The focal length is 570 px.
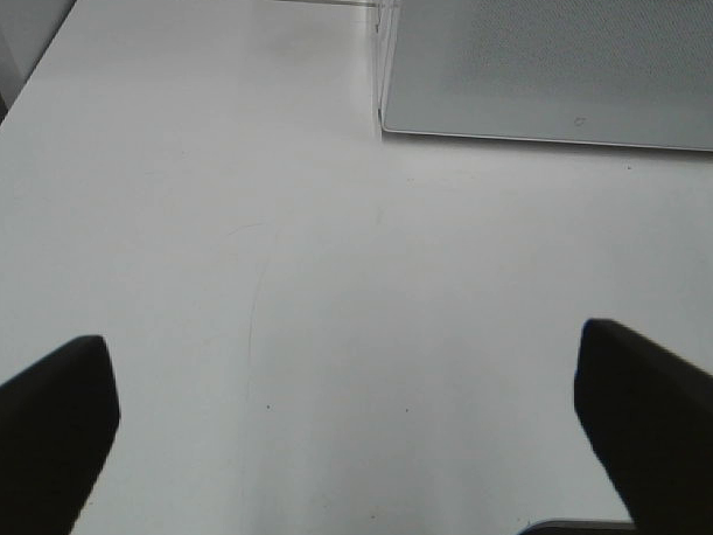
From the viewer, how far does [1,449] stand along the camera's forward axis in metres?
0.085

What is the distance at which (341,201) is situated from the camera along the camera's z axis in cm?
48.9

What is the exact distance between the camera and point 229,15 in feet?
2.111

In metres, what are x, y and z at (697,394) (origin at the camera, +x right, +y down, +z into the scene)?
(0.052, 0.019, 0.090)

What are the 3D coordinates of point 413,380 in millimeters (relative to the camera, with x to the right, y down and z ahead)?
(39, 76, 397)

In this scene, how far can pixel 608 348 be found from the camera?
4.34 inches

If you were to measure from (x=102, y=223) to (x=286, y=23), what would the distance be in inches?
12.95

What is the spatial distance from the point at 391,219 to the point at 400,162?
0.227 feet

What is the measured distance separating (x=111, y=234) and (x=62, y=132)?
0.444 ft

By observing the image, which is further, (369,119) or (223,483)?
(369,119)

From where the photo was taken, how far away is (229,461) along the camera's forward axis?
1.171 feet

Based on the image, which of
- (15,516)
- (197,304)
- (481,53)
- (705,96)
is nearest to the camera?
(15,516)

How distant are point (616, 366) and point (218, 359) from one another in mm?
323

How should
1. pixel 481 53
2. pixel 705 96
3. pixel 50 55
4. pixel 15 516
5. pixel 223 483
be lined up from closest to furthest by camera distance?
pixel 15 516, pixel 223 483, pixel 481 53, pixel 705 96, pixel 50 55

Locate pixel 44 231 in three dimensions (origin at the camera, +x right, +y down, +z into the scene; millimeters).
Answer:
(-242, -28, 447)

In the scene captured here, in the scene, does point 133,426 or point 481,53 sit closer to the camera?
point 133,426

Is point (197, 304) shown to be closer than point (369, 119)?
Yes

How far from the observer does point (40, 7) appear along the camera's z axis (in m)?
0.567

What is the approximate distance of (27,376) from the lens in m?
0.099

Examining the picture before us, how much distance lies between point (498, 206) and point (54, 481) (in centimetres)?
44.4

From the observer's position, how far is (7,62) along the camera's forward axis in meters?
0.536

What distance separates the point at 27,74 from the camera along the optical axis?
21.89 inches

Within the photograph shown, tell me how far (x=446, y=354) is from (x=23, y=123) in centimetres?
42.6
